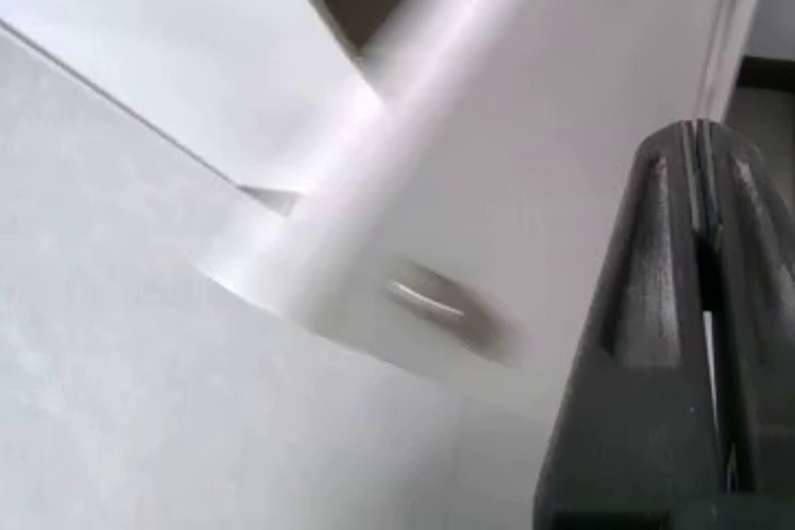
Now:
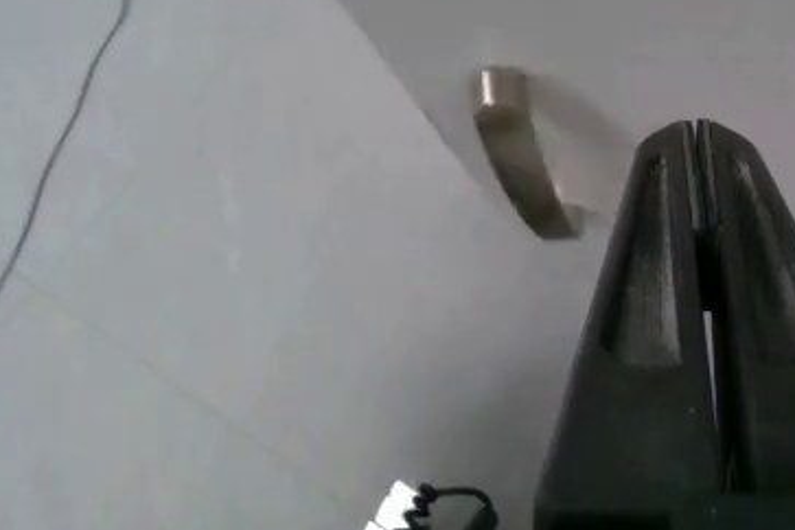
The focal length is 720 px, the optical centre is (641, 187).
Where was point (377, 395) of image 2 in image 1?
[240, 477]
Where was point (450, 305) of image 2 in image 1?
[283, 364]
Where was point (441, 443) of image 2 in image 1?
[320, 493]
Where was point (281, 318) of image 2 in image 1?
[109, 447]
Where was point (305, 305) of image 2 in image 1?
[131, 424]
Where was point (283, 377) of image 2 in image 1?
[132, 503]
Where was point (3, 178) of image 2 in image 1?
out of view
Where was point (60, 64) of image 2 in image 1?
out of view
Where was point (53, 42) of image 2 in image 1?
out of view
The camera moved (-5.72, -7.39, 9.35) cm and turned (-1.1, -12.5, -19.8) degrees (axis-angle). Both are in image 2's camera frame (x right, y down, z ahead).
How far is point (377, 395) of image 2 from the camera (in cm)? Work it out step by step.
Match in image 1: (240, 477)
Lens distortion: small
Without the rotation = (240, 477) rotated by (1.1, 12.5, 19.8) degrees = (363, 322)
Parallax in y = 322 - 395 = -73 px
Pixels from centre = 322 - 187 = 135 px
Depth = (focal length * move down - pixels from centre * move ahead) / parallax = (720 * (-7.39) - 135 * 9.35) / (-73) = (-5320.8 - 1262.25) / (-73) = -6583.05 / (-73) = 90.2 cm
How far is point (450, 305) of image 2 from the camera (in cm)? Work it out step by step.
Match in image 1: (283, 364)
Lens distortion: small
Without the rotation = (283, 364) rotated by (1.1, 12.5, 19.8) degrees = (428, 241)
Parallax in y = 241 - 305 = -64 px
Pixels from centre = 241 - 187 = 54 px
Depth = (focal length * move down - pixels from centre * move ahead) / parallax = (720 * (-7.39) - 54 * 9.35) / (-64) = (-5320.8 - 504.9) / (-64) = -5825.7 / (-64) = 91.0 cm
